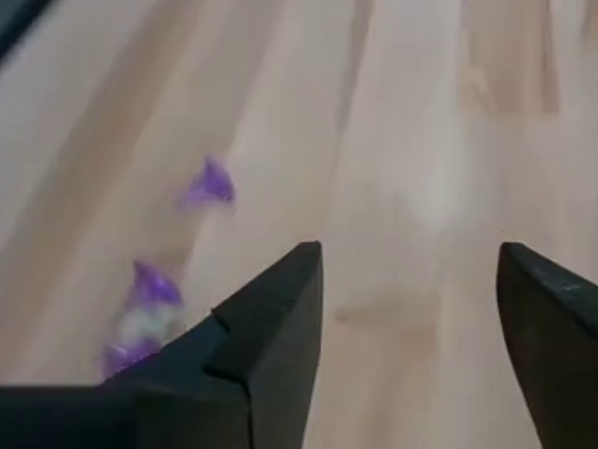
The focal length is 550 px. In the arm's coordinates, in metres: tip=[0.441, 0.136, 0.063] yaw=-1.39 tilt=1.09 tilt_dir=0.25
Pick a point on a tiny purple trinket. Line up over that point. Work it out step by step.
Tiny purple trinket: at (212, 187)
Going straight down, the gripper lands at: (436, 395)
Error right in the image ≈ -0.081 m
Error up in the image ≈ 0.082 m
Image right, in the arm's axes = (cos(yaw), sin(yaw)) = (cos(-1.39), sin(-1.39)) = (0.180, -0.984)
Image up, in the arm's axes = (-sin(yaw), cos(yaw)) = (0.984, 0.180)
Move = error right * image right + error up * image up = -0.081 * (0.180, -0.984) + 0.082 * (0.984, 0.180) = (0.066, 0.094) m
New position = tip + move = (0.441, 0.136) + (0.066, 0.094) = (0.507, 0.230) m
Length of the move = sqrt(0.066^2 + 0.094^2) = 0.115 m
Lined up to begin with (within 0.02 m)? 0.115 >= 0.02, so no
